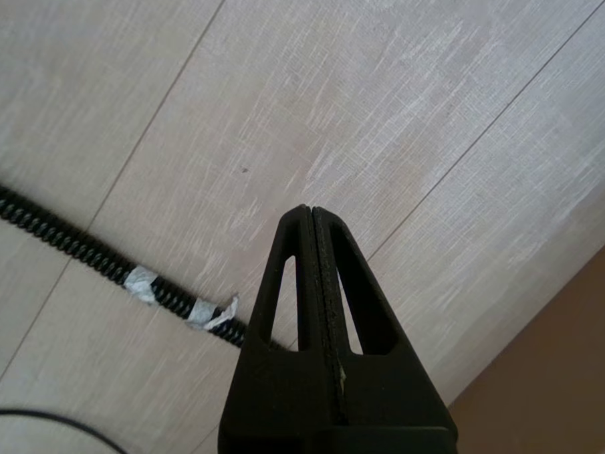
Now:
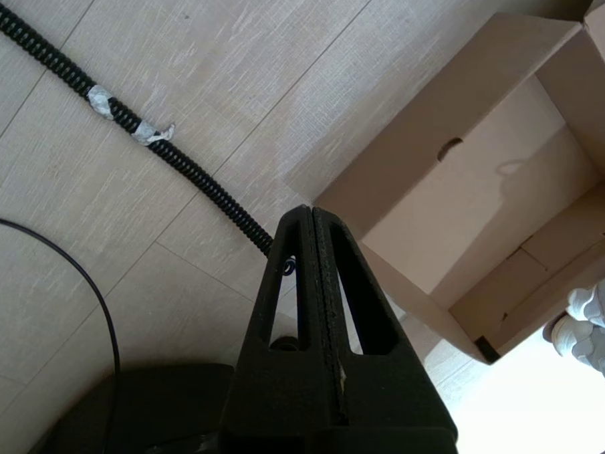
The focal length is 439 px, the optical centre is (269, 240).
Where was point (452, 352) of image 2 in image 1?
out of view
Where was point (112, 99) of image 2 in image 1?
[157, 281]
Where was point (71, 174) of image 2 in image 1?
[115, 359]
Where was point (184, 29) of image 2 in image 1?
[242, 185]
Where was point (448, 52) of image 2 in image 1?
out of view
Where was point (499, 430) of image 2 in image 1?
out of view
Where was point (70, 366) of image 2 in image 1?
out of view
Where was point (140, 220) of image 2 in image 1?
[203, 400]
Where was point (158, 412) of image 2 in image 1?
out of view
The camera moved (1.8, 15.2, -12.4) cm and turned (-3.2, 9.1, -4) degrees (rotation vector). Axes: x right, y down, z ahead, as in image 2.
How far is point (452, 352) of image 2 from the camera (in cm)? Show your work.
Same point in image 1: out of view, so can't triangulate
Estimated depth ≈ 79.6 cm
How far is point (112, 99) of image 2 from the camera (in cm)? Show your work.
Same point in image 1: (157, 281)
Lens distortion: small
Corrected for the turn = (157, 281) rotated by (3.2, -9.1, 4) degrees = (78, 247)
Shift in y = 247 - 99 = 148 px
Pixels from centre = 247 - 240 = 7 px
Depth = (focal length · move down - pixels from centre · move ahead) / shift = (439 · 15.2 - 7 · (-12.4)) / 148 = (6672.8 - (-86.8)) / 148 = 6759.6 / 148 = 45.7 cm
